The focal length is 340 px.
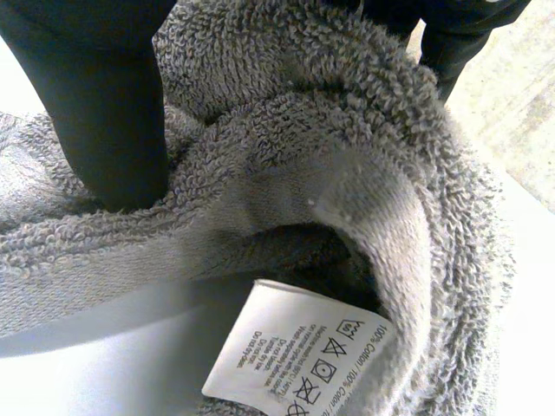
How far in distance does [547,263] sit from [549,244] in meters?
0.075

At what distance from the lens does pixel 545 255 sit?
400mm

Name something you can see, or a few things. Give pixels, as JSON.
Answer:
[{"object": "white care label", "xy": [299, 355]}, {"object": "towel", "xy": [286, 131]}]

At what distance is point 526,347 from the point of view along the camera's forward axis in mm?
242

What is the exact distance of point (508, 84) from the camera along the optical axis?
61.4cm

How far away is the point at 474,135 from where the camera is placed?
0.662 m

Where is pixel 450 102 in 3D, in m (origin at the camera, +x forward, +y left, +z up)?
(0.691, -0.358, 0.209)

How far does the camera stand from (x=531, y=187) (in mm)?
600

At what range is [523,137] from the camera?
603mm

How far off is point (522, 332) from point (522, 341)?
0.035ft

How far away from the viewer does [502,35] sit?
614 mm

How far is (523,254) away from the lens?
1.188 ft

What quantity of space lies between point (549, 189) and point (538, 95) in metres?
0.163

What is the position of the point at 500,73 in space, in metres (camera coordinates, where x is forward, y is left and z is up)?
(0.621, -0.415, 0.242)

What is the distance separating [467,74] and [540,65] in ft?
0.376
